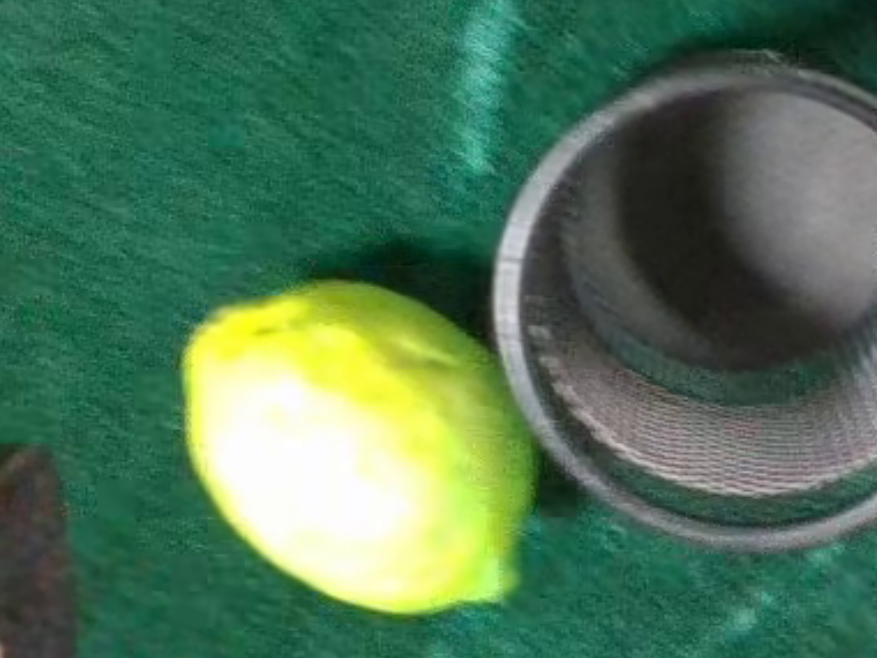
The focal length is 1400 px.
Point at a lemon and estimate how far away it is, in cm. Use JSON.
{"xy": [358, 444], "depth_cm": 30.6}
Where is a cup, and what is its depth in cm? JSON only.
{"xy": [744, 301], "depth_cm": 34.2}
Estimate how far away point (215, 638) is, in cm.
38.1
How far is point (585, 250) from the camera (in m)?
0.340
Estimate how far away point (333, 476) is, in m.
0.307
